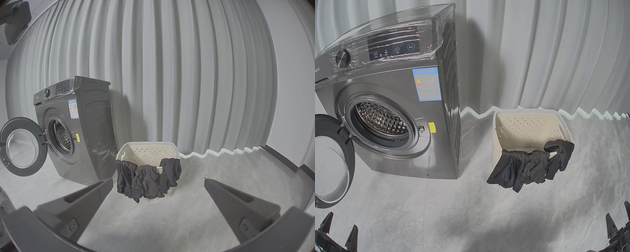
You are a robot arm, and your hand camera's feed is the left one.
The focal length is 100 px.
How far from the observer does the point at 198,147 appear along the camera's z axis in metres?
1.117

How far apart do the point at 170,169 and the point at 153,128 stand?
61.7 centimetres

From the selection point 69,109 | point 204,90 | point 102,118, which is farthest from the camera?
point 204,90

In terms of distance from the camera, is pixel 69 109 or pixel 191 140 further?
pixel 191 140

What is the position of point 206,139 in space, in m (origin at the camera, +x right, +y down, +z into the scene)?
(0.558, 0.152, 1.051)

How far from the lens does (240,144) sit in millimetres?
1096

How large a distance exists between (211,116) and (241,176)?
0.706 metres

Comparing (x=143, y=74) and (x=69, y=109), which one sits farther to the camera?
(x=143, y=74)

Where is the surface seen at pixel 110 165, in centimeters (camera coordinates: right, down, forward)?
(-42.7, 35.2, 79.1)

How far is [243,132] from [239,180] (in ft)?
2.192

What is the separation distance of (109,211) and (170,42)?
1.484 meters

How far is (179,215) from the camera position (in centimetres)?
47.7

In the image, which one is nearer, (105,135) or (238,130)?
(105,135)

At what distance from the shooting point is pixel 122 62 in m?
0.897

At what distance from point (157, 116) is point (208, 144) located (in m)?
0.754

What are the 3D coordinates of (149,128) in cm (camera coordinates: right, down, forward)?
(-9.0, 2.2, 107.4)

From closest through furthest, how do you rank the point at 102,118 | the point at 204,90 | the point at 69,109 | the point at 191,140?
the point at 69,109, the point at 102,118, the point at 204,90, the point at 191,140

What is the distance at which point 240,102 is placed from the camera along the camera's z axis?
0.928m

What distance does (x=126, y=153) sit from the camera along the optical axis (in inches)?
27.48

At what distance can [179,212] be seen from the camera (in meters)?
0.498

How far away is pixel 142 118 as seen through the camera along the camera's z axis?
107.5 cm

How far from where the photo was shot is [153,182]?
19.29 inches

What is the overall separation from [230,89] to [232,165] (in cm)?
84.1
